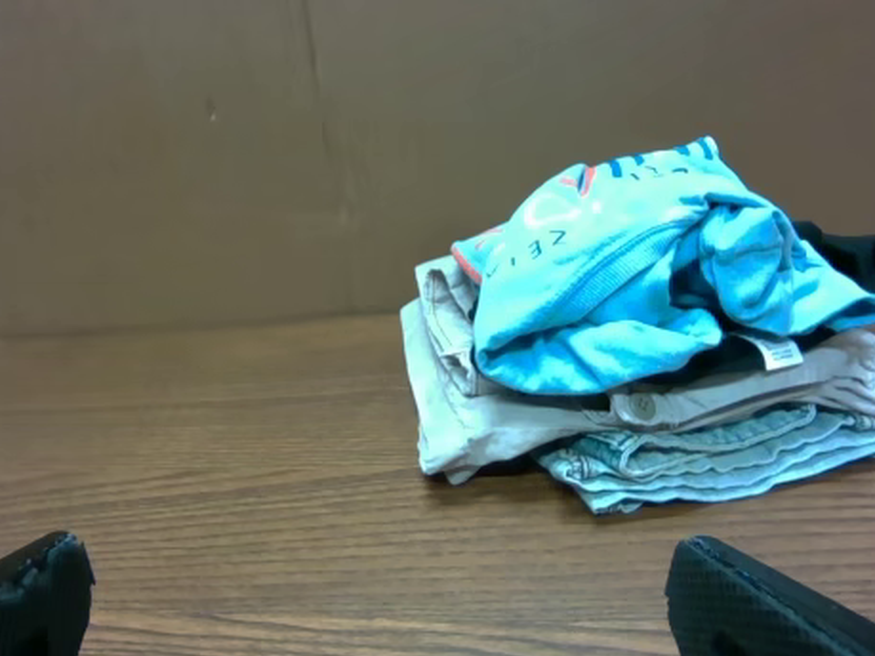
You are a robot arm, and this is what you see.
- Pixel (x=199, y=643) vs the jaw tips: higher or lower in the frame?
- Pixel (x=199, y=643) is lower in the frame.
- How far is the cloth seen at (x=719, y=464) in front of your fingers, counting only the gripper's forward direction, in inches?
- About 8.4 inches, forward only.
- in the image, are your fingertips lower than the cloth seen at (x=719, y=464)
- Yes.
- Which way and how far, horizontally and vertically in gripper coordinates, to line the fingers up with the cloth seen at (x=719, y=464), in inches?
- It's 7.5 inches to the right and 5.3 inches down.
